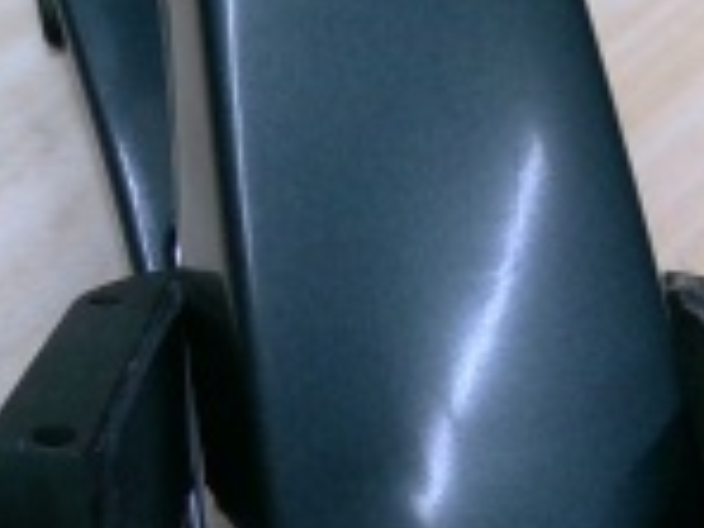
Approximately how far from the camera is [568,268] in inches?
3.66

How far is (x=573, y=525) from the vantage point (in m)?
0.087

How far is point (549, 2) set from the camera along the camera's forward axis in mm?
99

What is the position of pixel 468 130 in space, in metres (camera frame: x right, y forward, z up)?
(0.010, 0.094, 0.012)

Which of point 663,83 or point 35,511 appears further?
point 663,83

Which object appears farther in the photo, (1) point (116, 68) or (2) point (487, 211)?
(1) point (116, 68)

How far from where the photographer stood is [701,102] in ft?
0.626

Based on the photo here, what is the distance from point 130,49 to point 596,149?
0.089 m

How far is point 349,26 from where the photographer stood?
3.82 inches

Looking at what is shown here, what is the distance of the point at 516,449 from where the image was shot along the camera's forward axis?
88 millimetres

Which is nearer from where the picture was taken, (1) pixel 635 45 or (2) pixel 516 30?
(2) pixel 516 30

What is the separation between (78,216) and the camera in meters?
0.163

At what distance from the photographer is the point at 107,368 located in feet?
0.280

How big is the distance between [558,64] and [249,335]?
1.50 inches

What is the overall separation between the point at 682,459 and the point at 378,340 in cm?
3.0

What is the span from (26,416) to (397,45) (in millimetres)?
47

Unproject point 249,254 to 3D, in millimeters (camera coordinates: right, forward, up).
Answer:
(-9, 91, 1)

